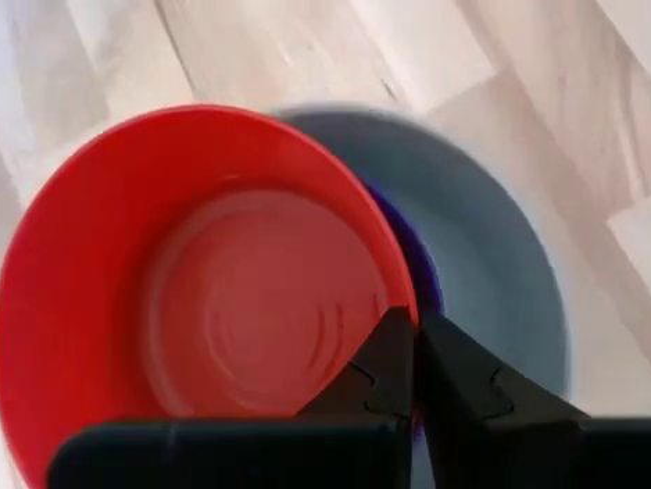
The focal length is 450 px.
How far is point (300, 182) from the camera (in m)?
0.142
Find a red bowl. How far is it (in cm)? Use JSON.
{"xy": [204, 277], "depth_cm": 15.6}
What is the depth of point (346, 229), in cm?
14.7
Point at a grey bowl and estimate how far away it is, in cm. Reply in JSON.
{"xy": [469, 222], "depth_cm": 19.0}
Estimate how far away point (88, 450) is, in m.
0.035
